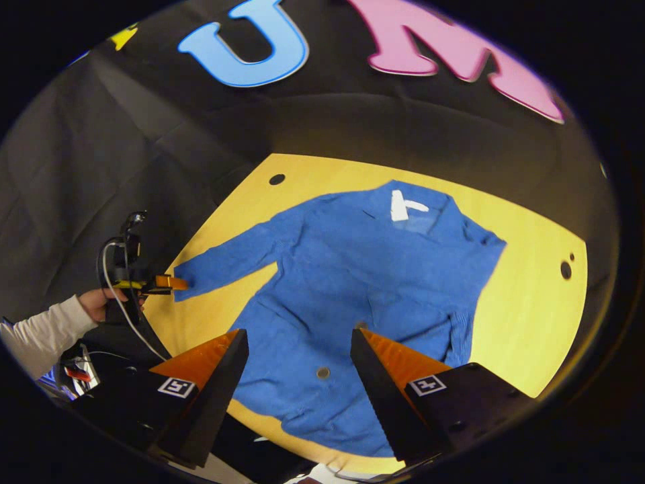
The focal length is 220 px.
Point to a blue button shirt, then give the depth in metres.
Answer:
(355, 282), 0.387 metres

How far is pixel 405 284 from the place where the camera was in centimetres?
35.8

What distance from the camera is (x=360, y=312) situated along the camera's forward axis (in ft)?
1.145

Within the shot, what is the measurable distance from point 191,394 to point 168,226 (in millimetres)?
996

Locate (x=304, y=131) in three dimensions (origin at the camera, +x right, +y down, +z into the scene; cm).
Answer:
(-4.0, -35.3, 53.1)

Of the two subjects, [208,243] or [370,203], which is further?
[208,243]

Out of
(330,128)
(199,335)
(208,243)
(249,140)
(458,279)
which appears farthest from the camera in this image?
(249,140)

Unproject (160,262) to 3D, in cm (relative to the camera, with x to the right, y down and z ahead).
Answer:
(-83.4, 11.9, 88.4)

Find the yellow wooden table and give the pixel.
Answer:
[529, 302]

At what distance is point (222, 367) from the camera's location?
84mm

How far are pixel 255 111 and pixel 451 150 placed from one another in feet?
1.700

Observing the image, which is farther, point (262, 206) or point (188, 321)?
point (262, 206)

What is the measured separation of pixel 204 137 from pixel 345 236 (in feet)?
2.260

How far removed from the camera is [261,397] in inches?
10.96

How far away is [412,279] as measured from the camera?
0.359 m

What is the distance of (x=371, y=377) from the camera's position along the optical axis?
98 millimetres

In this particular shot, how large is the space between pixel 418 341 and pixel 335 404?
0.574 ft

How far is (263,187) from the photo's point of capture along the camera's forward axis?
2.143ft

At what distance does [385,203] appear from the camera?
0.484 meters
